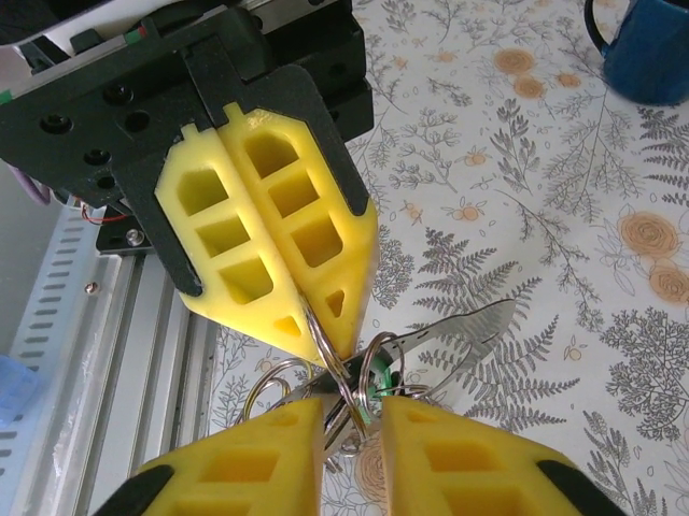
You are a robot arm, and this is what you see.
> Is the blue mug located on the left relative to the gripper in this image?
no
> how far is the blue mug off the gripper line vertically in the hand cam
76 mm up
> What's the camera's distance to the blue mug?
~341 mm
